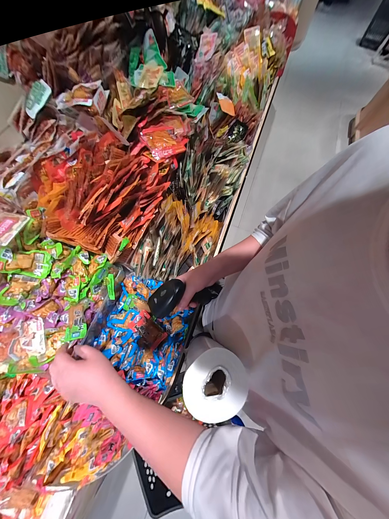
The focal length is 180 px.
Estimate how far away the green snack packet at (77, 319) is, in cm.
44.3
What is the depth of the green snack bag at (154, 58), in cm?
64.7
